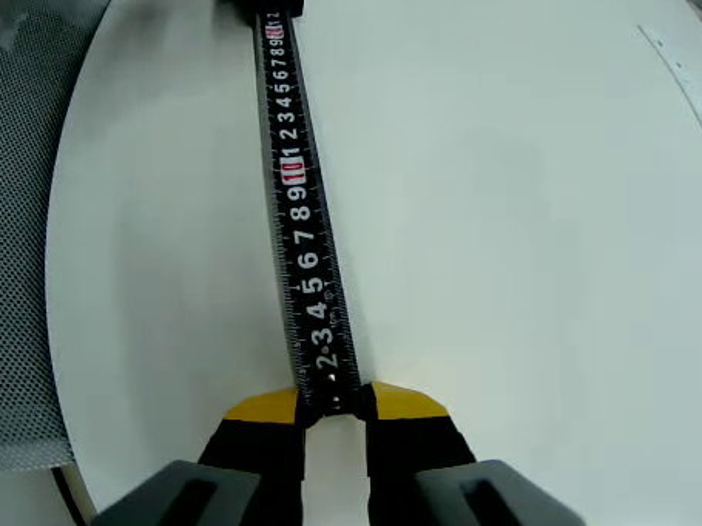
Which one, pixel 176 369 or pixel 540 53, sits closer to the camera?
pixel 176 369

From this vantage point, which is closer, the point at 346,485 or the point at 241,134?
the point at 346,485

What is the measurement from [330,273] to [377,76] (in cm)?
11.1

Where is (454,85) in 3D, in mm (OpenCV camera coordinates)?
(58, -96, 154)

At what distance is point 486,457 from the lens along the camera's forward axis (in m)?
0.12

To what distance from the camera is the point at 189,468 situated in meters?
0.06

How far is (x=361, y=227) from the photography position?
0.14 meters

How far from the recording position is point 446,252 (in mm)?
139

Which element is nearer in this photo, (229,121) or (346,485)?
(346,485)

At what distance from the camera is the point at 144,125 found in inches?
6.01

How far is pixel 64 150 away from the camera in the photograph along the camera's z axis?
15.3cm

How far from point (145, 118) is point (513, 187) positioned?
210 millimetres

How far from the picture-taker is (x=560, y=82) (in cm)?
15.6

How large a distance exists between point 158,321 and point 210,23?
0.649ft

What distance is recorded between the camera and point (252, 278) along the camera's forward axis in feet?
0.45

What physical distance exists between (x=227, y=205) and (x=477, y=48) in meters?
0.17

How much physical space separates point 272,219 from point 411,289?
68 mm

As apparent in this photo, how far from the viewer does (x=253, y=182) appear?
14.5 centimetres

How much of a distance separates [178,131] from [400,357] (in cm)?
16.1

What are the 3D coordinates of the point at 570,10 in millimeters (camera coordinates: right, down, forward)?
(203, -218, 174)

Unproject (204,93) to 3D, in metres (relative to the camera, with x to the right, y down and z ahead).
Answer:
(-0.084, -0.096, 0.155)
